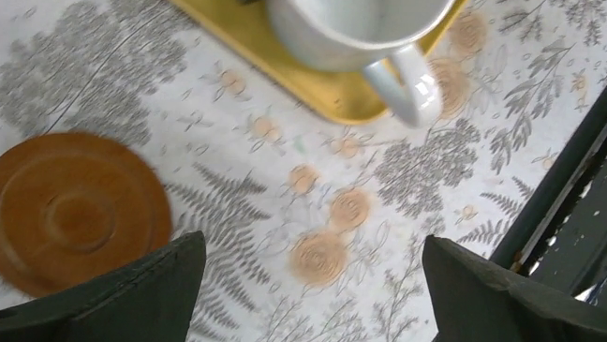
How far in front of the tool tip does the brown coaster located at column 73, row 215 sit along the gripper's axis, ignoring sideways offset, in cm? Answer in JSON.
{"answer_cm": 6.7}

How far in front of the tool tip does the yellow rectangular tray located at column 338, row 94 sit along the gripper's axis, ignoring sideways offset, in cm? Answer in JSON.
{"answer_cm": 14.0}

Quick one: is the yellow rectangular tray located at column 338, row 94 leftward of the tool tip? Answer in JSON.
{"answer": false}

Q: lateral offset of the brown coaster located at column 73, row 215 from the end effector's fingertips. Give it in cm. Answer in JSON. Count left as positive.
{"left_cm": 14.9}

